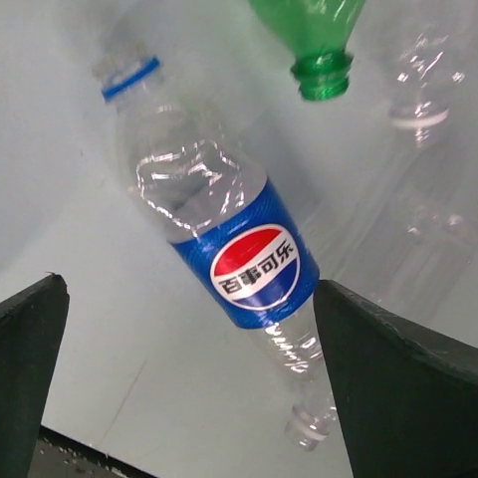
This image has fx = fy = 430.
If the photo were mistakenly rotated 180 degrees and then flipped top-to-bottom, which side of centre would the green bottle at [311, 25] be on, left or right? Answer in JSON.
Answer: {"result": "left"}
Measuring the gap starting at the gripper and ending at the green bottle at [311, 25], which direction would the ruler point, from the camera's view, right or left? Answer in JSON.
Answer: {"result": "right"}
